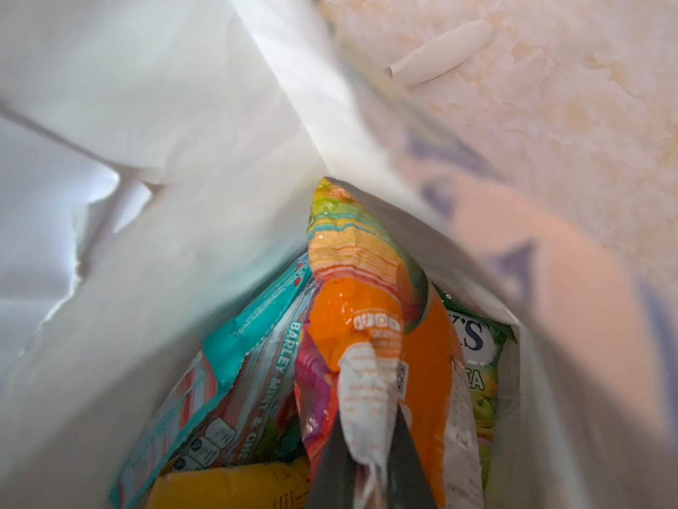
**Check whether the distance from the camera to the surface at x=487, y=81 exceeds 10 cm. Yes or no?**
yes

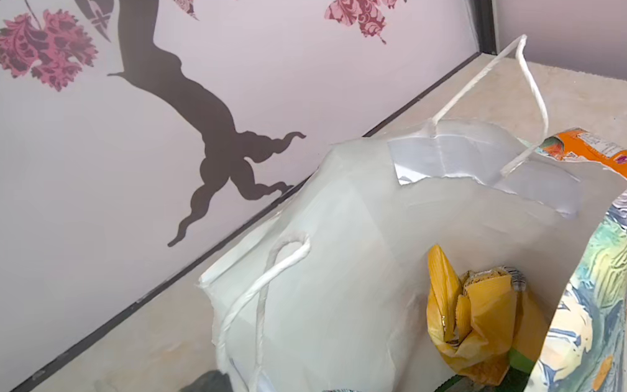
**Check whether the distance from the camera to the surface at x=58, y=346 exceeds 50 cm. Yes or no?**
yes

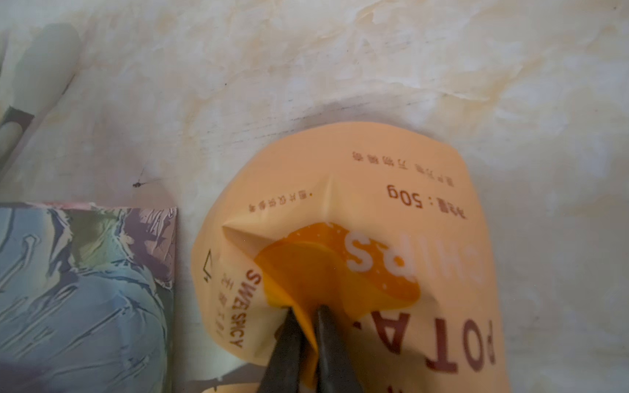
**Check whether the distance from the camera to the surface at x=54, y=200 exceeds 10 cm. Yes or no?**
yes

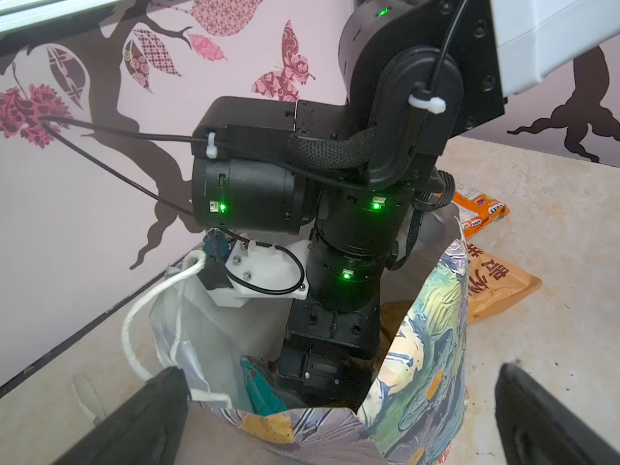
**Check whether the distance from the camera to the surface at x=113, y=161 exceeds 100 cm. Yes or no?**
no

